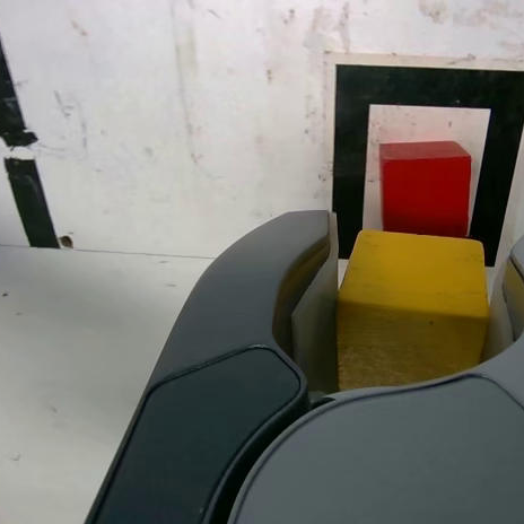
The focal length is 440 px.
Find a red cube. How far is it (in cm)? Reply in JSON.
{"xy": [425, 175], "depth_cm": 19.9}
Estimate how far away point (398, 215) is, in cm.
20.9
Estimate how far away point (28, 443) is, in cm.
35.3
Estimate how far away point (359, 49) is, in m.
0.212
